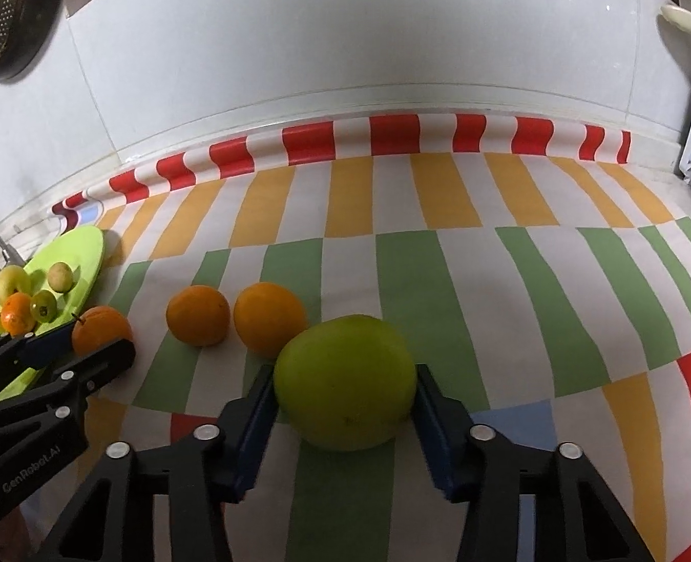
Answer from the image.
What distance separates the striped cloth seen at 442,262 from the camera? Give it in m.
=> 0.173 m.
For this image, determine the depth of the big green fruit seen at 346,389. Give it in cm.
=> 8.7 cm.
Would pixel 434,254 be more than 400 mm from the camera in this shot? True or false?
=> False.
